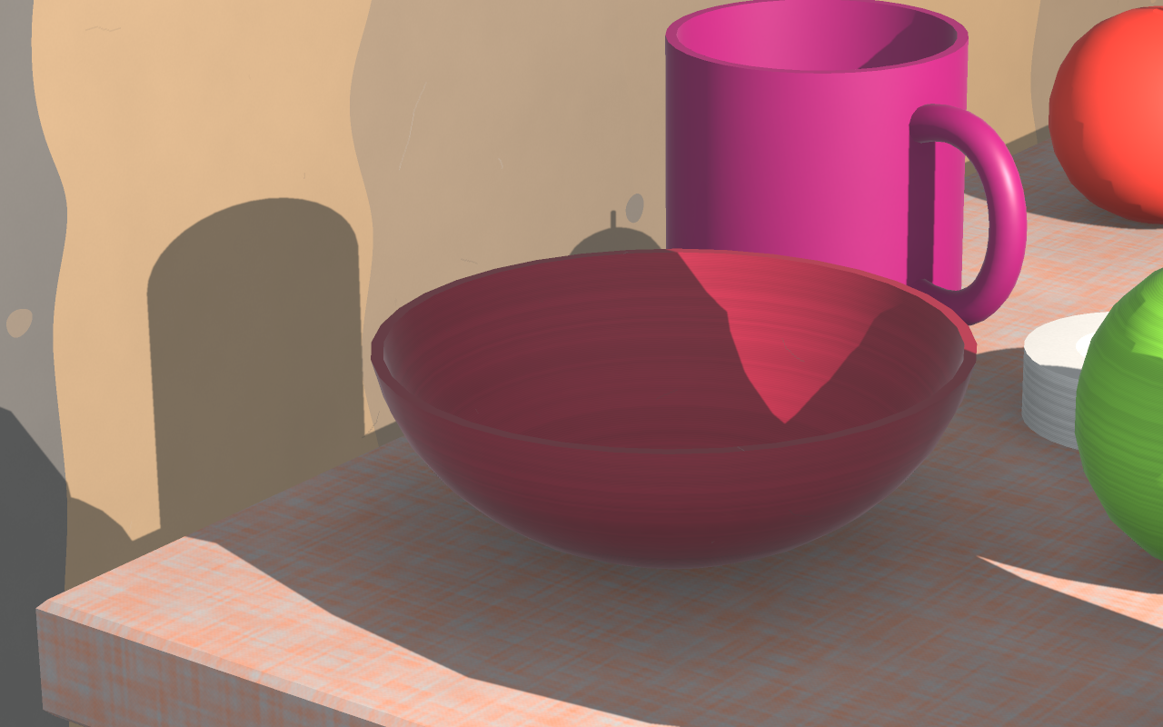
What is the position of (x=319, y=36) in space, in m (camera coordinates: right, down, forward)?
(-0.091, -0.114, 1.196)

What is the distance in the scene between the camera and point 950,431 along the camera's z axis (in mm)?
894

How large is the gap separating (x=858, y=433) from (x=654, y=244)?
0.62 m

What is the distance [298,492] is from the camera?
2.819 feet

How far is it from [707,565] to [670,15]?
0.59 meters

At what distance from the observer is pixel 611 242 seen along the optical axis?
136.3cm

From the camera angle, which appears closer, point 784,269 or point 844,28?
point 784,269

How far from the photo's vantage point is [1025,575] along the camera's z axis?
80.5 cm

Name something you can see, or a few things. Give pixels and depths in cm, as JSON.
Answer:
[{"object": "bowl", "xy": [673, 387], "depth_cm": 88.5}]

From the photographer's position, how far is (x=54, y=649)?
0.80 m

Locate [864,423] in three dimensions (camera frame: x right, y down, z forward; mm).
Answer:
(71, 15, 856)

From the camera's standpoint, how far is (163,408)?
116.9 cm

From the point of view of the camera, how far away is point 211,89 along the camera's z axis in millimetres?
1157

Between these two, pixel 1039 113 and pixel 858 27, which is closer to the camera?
pixel 858 27

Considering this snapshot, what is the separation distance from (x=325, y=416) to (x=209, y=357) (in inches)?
2.79

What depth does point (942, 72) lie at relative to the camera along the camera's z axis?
35.96 inches

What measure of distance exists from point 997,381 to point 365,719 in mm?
255

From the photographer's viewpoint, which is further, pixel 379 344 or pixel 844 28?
pixel 844 28
